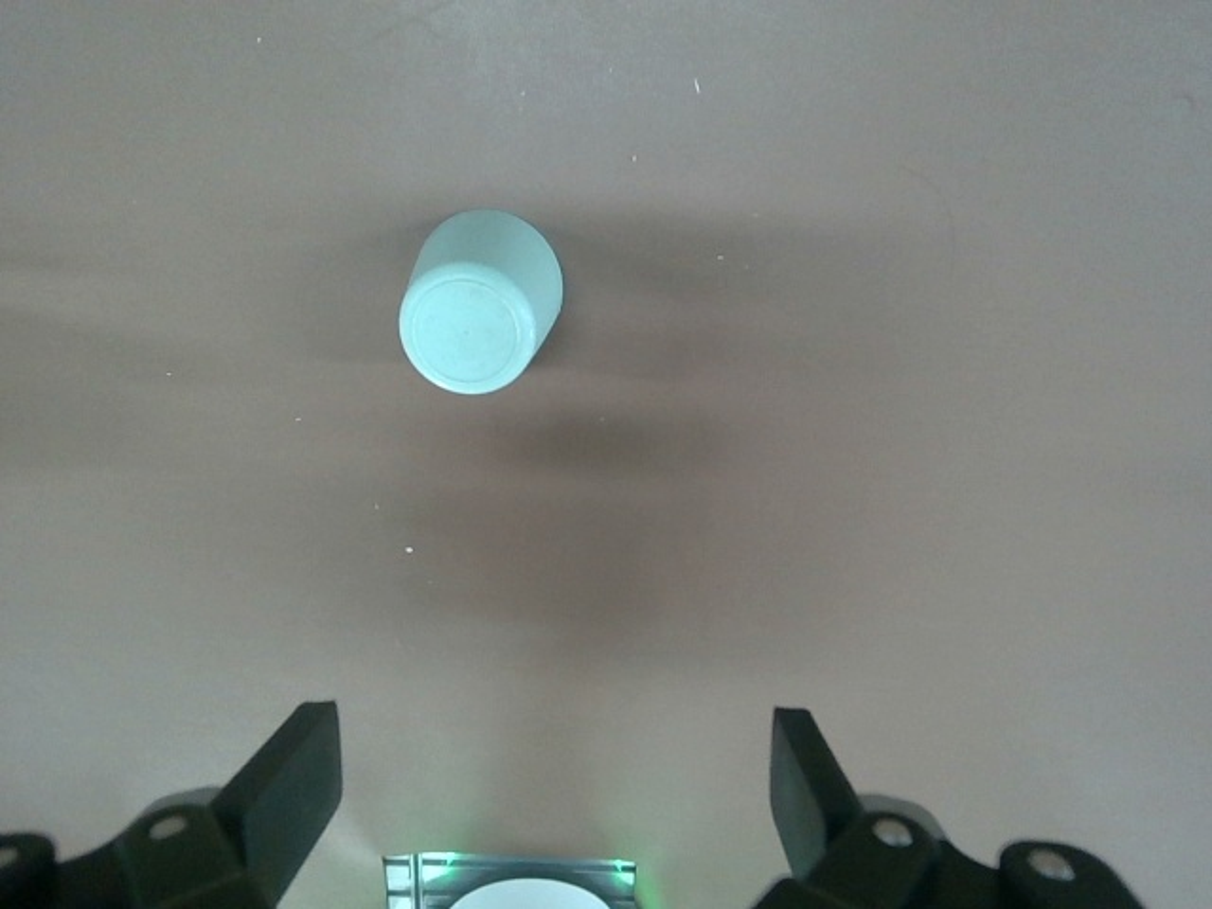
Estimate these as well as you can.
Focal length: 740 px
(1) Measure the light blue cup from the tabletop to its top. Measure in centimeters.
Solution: It's 8.4cm tall.
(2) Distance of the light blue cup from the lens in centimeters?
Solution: Around 29.3cm.
